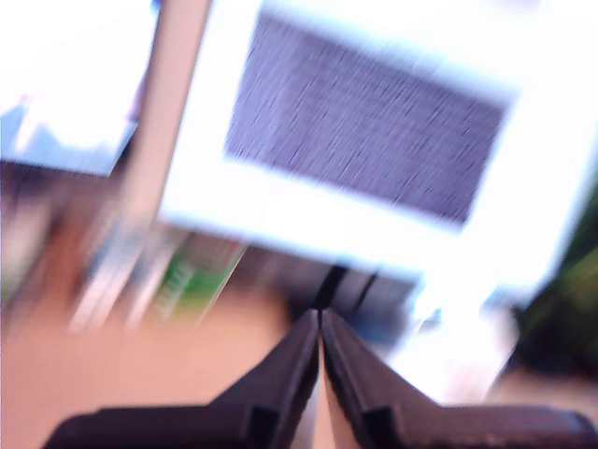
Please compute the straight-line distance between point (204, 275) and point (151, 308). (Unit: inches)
2.8 in
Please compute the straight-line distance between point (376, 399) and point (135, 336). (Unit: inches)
18.4 in
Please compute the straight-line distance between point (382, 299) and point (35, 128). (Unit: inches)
18.9 in
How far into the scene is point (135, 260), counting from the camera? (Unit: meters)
0.496 m
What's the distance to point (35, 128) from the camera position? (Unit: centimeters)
47.0 cm
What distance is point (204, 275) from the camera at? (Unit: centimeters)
52.7 cm
